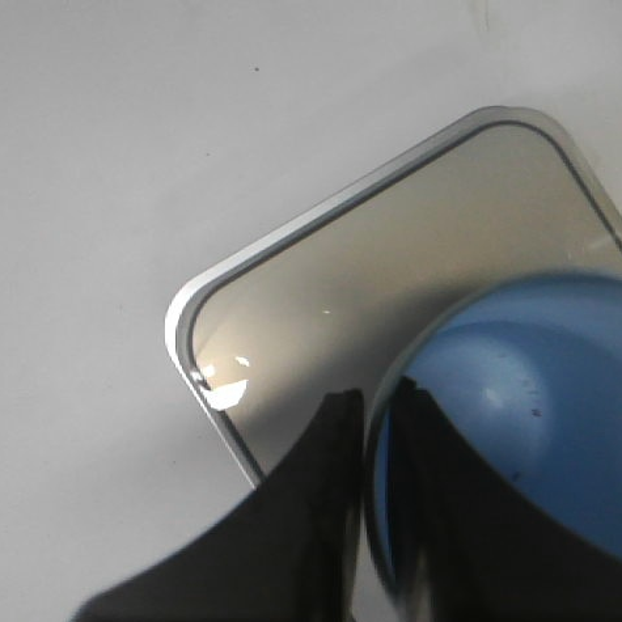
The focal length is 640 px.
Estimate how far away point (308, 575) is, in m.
0.065
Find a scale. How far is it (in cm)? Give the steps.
Position in the image: (309, 313)
Opposite edges: (189, 385), (597, 182)
Apparent span = sqrt((597 - 189)^2 + (385 - 182)^2) = 456 px
Real span: about 14.0 cm
Depth = focal length * real span / apparent span = 640 * 14.0 / 456 = 19.6 cm
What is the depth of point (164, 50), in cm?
22.8
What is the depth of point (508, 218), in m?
0.199
